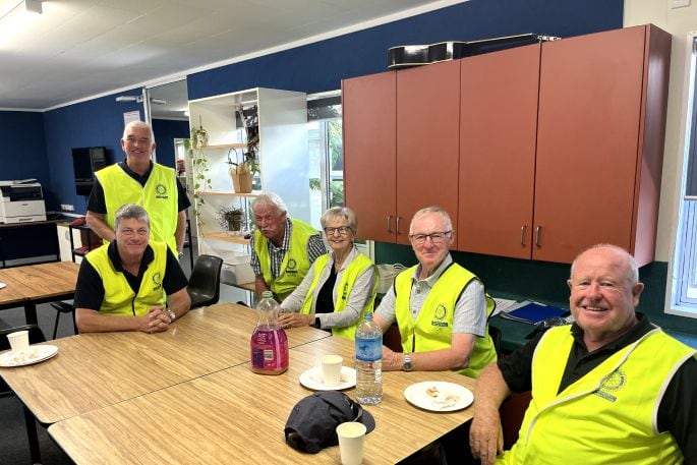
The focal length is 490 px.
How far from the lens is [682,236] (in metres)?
2.41

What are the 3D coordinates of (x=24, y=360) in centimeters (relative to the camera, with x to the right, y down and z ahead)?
(-129, 51, 193)

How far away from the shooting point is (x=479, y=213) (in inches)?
104

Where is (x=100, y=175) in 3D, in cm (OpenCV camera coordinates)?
(-162, -37, 316)

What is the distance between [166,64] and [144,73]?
0.72 metres

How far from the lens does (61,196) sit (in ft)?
29.1

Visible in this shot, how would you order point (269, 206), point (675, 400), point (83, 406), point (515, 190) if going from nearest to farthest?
point (675, 400)
point (83, 406)
point (515, 190)
point (269, 206)

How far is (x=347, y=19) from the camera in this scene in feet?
11.8

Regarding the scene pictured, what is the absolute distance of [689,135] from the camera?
2.33m

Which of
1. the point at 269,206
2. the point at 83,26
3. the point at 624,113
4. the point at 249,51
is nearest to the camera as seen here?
the point at 624,113

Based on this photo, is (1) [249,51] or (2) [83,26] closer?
(2) [83,26]

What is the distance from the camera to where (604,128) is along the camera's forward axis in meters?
2.16

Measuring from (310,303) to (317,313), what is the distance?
4.7 inches

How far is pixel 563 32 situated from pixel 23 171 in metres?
9.40

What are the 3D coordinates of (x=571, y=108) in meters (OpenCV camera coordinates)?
(1.04, -0.58, 2.26)

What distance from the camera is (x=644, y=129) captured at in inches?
82.2

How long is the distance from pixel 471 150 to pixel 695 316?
4.48ft

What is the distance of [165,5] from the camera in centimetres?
319

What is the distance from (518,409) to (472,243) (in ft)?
3.05

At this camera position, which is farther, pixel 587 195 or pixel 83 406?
pixel 587 195

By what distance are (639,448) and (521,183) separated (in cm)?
145

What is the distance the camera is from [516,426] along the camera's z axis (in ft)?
7.01
